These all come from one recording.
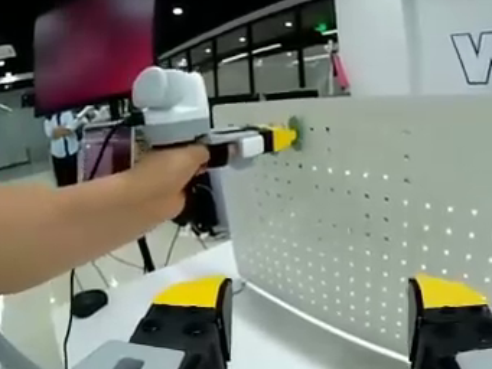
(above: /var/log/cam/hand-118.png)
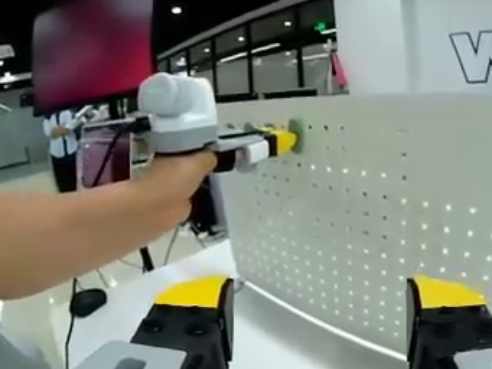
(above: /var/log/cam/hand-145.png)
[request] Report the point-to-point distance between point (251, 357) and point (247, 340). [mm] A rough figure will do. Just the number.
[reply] 38
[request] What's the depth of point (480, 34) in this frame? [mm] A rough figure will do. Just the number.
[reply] 1709
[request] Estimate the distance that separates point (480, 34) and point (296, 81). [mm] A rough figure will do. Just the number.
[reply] 2583
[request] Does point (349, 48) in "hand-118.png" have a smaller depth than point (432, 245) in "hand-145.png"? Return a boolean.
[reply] false
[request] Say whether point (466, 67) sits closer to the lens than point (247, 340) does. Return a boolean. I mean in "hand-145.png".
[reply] false
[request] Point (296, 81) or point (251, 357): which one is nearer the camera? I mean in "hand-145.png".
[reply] point (251, 357)
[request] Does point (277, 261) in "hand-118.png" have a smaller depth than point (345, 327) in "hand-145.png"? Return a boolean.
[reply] false
